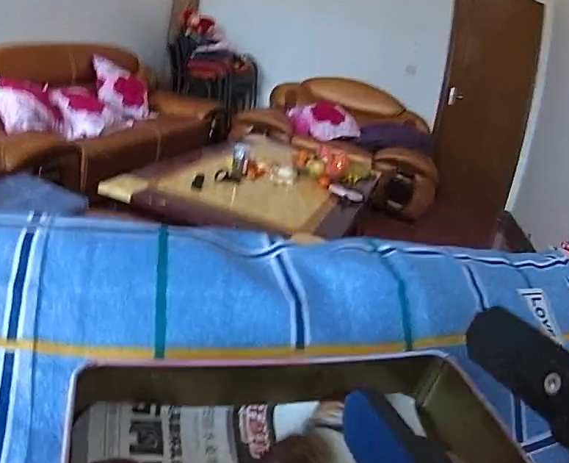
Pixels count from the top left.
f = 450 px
Who's farther from the camera here, the spot at x=125, y=63 or the spot at x=181, y=66?

The spot at x=181, y=66 is further away.

Need depth of the spot at x=186, y=101 from the camera. In m, please.

3.26 metres from the camera.

distance camera the spot at x=471, y=81
In m, please.

It's roughly 3.72 metres from the lens.

whats closer to the camera the spot at x=511, y=224 or the spot at x=300, y=243

That's the spot at x=300, y=243.

So how far away from us is the spot at x=524, y=223 in this picture, in m?

About 3.62 metres.

